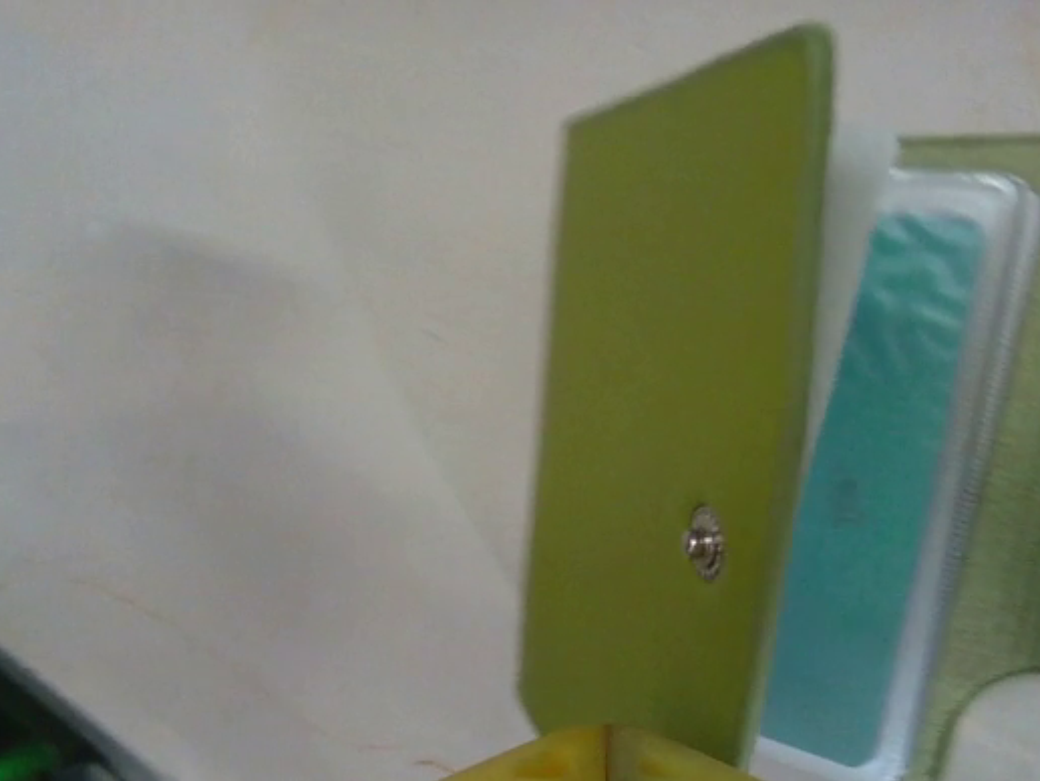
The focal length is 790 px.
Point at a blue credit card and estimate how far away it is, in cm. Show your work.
Pixel: (865, 508)
Opposite edges: (814, 753), (928, 214)
Size in the image = √((928 - 814)² + (753 - 214)²) = 551 px
Actual size ≈ 9.0 cm
Depth = focal length × actual size / size in the image = 790 × 9.0 / 551 = 12.9 cm
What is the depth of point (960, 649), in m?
0.125
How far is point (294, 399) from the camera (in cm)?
19.6
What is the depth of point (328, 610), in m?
0.202
